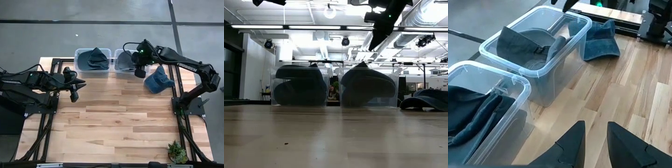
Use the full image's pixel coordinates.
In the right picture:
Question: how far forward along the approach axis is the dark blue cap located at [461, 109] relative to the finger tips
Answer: 23.2 cm

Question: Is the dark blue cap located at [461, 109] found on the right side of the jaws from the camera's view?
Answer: no

